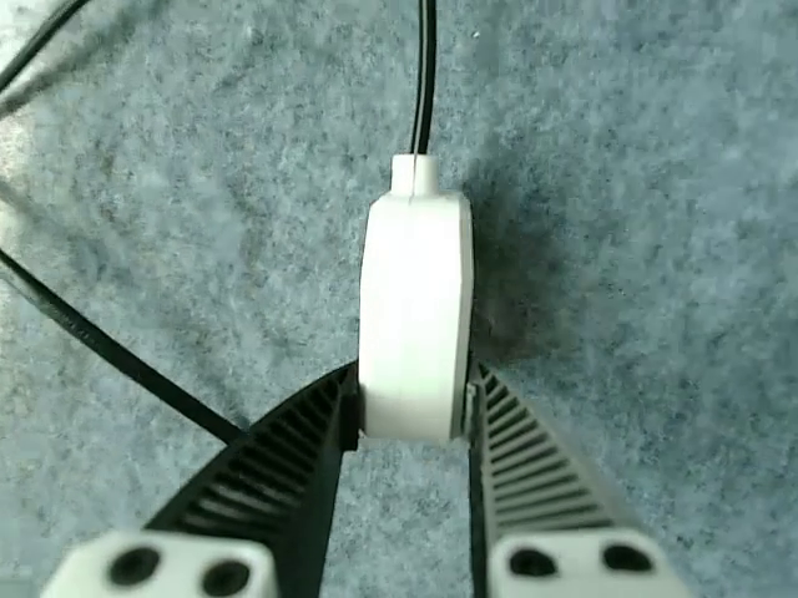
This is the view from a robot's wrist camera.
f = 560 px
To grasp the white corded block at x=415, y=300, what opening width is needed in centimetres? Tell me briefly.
Roughly 2.3 centimetres.
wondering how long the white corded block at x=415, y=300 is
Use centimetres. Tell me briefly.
About 6.1 centimetres, I think.
